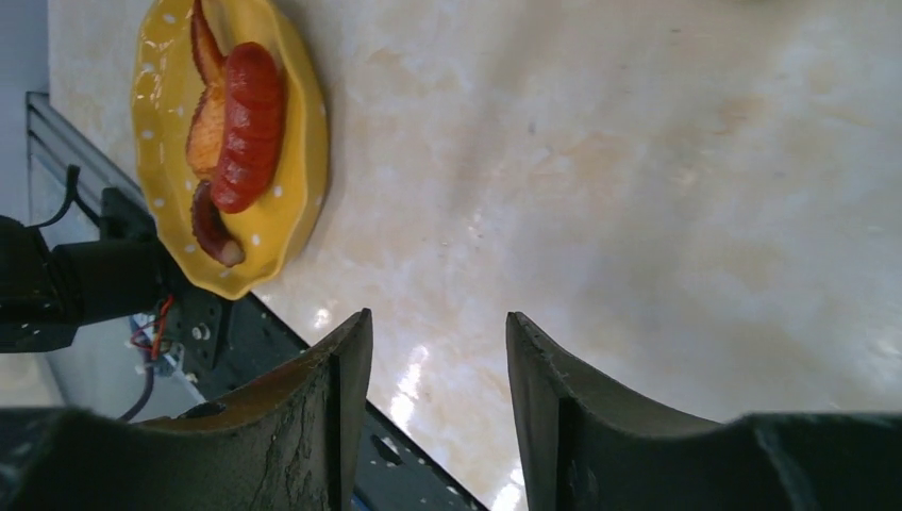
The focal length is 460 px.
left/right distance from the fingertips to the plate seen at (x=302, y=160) Left: 2.8 inches
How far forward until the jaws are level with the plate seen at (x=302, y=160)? 4.3 inches
